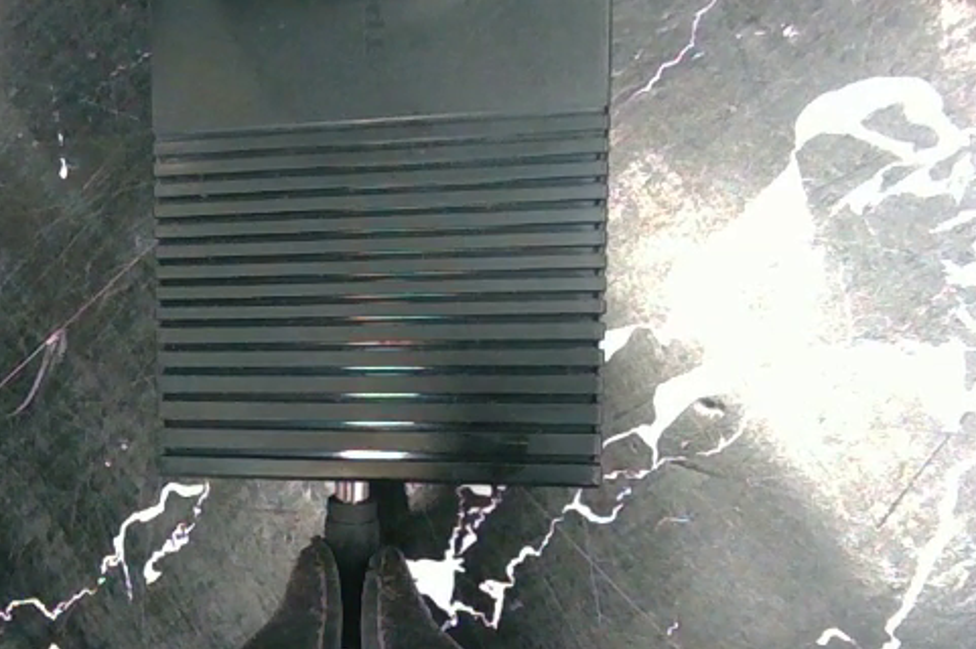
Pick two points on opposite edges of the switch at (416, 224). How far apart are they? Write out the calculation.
Real size ≈ 6.1 cm
Edge pixels: (155, 224), (605, 224)
Apparent size = 605 − 155 = 450 px
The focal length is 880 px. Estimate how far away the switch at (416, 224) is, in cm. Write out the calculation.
Depth = focal length × real size ÷ apparent size = 880 × 6.1 ÷ 450 = 11.9 cm
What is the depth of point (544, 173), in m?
0.116
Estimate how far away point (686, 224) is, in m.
0.138
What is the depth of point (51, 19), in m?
0.157
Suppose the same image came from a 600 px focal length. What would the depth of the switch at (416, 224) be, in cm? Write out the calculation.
Depth = focal length × real size ÷ apparent size = 600 × 6.1 ÷ 450 = 8.1 cm
